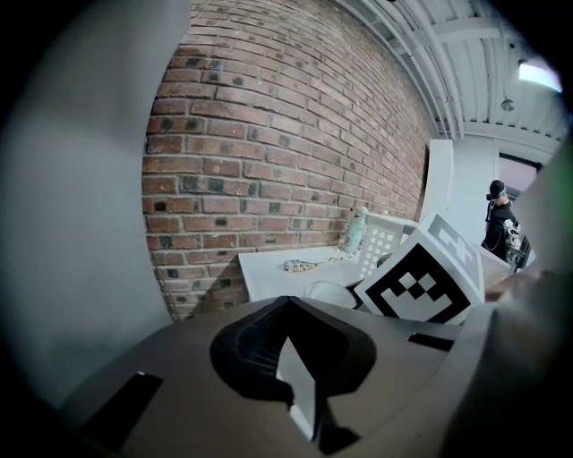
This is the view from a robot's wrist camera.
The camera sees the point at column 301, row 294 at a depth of 31.0 centimetres.
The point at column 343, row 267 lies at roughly 46.3 centimetres from the camera.
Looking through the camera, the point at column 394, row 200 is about 85.3 centimetres away.
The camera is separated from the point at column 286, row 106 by 36.5 centimetres.
